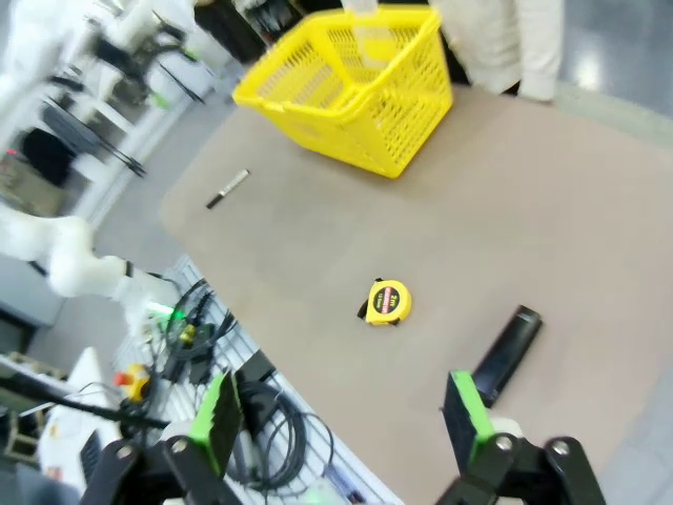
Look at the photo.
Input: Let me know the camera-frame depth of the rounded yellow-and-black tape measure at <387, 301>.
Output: Approx. 50.2 centimetres
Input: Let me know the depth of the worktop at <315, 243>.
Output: Approx. 64.9 centimetres
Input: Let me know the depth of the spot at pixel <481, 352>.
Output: Approx. 42.7 centimetres
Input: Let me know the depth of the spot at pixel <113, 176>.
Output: Approx. 392.2 centimetres
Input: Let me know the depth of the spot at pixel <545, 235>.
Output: Approx. 44.5 centimetres
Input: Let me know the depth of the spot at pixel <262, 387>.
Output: Approx. 73.1 centimetres
